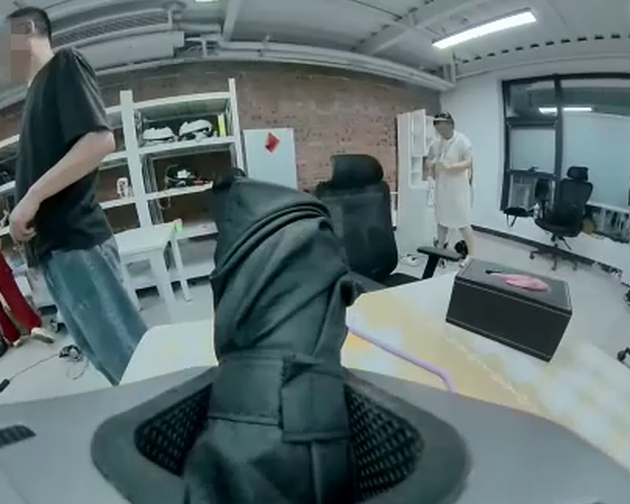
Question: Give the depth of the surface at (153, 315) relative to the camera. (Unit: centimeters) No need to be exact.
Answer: 180 centimeters.

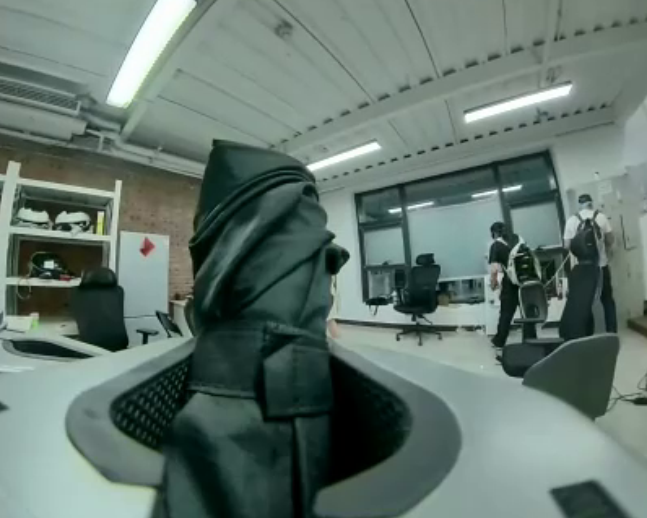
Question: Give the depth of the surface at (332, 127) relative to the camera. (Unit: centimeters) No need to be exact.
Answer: 275 centimeters.

